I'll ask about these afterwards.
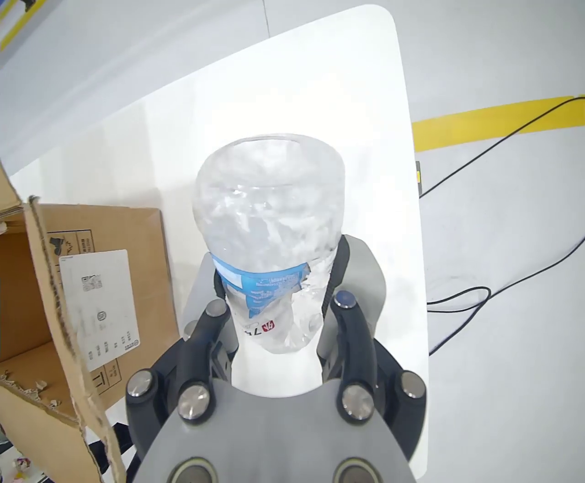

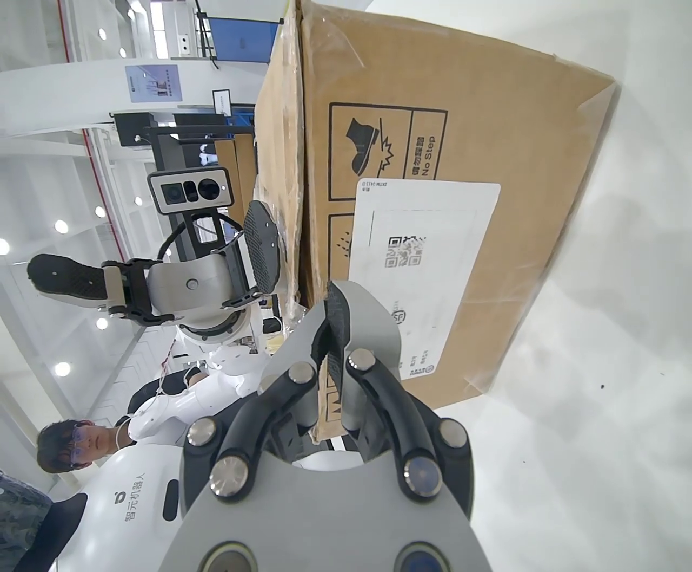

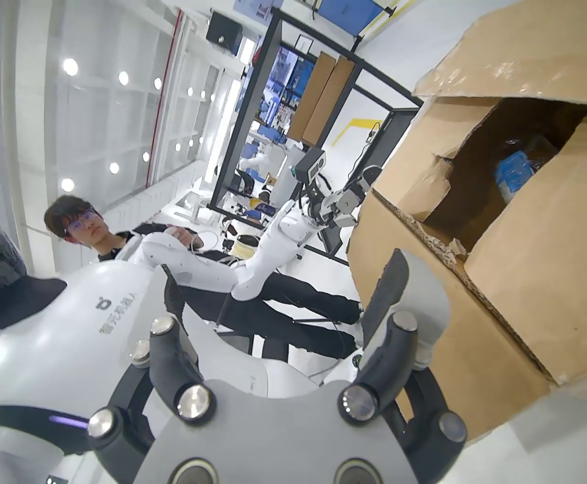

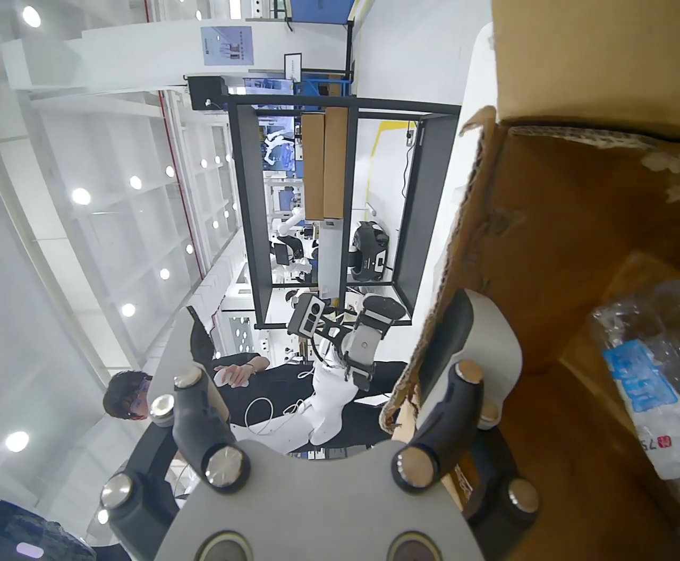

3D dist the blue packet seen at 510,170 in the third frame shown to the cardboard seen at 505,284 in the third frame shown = 195 mm
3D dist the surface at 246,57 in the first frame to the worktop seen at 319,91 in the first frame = 103 mm
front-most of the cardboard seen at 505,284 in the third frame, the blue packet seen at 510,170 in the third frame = the cardboard
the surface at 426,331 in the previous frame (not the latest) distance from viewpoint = 79 mm
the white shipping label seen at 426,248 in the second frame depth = 129 mm
